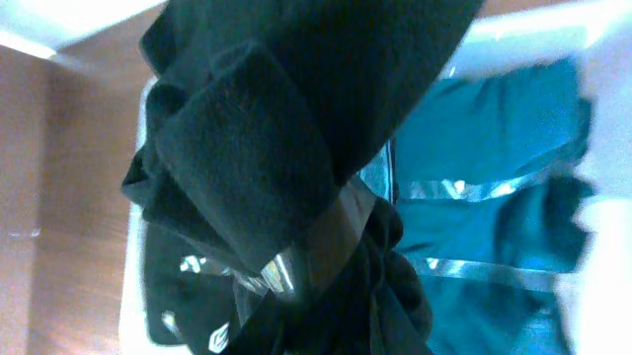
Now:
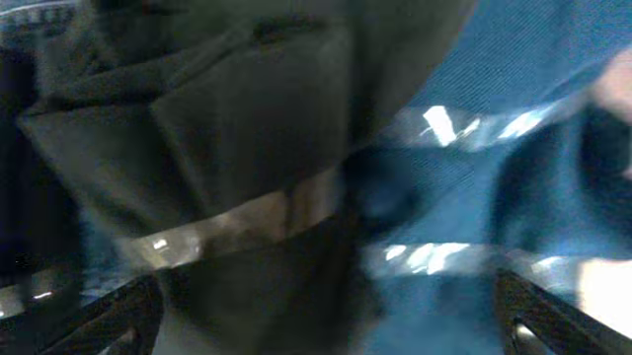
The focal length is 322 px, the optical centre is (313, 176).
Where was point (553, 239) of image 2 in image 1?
[534, 259]
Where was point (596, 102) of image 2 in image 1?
[550, 176]
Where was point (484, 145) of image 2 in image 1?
[479, 201]
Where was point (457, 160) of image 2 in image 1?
[465, 209]
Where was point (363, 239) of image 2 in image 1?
[413, 253]
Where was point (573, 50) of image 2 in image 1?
[520, 150]
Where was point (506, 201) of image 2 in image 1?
[501, 235]
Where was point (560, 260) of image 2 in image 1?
[541, 274]
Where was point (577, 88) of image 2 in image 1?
[534, 168]
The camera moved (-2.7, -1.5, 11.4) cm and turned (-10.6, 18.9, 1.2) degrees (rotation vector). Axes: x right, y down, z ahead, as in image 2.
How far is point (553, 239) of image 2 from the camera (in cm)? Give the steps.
Match in image 1: (534, 259)
Lens distortion: small
With the camera's turn undone = (534, 259) rotated by (10.6, -18.9, -1.2) degrees = (400, 187)
Parallax in x = 400 - 553 = -153 px
Pixels from centre = 400 - 313 = 87 px
Depth = (focal length × move right - pixels from centre × move ahead) / parallax = (322 × (-2.7) - 87 × 11.4) / (-153) = (-869.4 - 991.8) / (-153) = -1861.2 / (-153) = 12.2 cm
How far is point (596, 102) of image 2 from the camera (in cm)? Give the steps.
Match in image 1: (550, 176)
Lens distortion: small
With the camera's turn undone = (550, 176) rotated by (10.6, -18.9, -1.2) degrees = (416, 117)
Parallax in x = 416 - 596 = -180 px
Pixels from centre = 416 - 313 = 103 px
Depth = (focal length × move right - pixels from centre × move ahead) / parallax = (322 × (-2.7) - 103 × 11.4) / (-180) = (-869.4 - 1174.2) / (-180) = -2043.6 / (-180) = 11.4 cm
